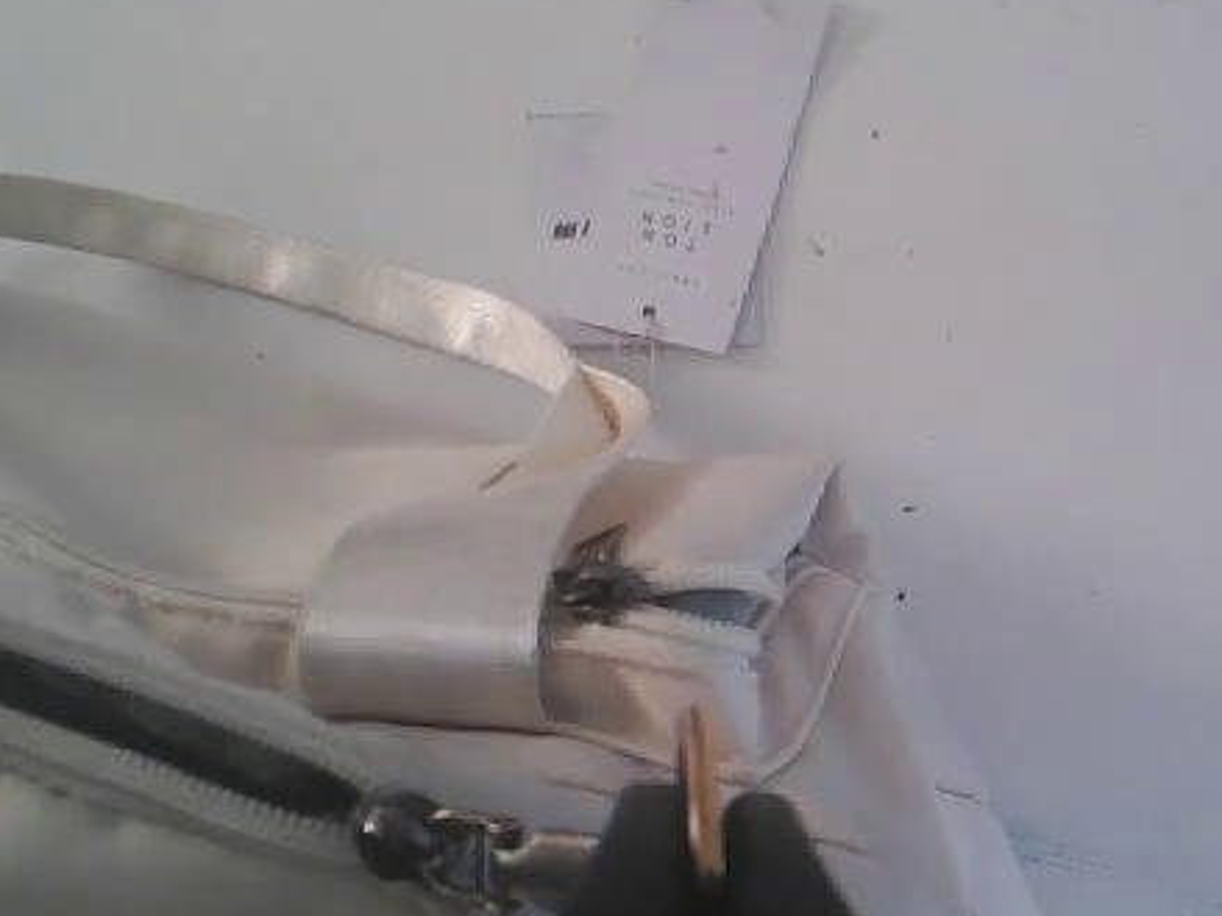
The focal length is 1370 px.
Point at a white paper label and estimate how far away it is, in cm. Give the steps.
Position in the image: (688, 157)
Endpoints: (614, 127), (781, 179)
Size in pixels = √((781 − 614)² + (179 − 127)²) = 175 px
Actual size ≈ 5.0 cm
Depth = focal length × actual size ÷ size in pixels = 1370 × 5.0 ÷ 175 = 39.1 cm
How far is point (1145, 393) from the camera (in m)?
0.34
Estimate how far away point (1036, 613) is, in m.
0.34
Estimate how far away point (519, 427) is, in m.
0.37
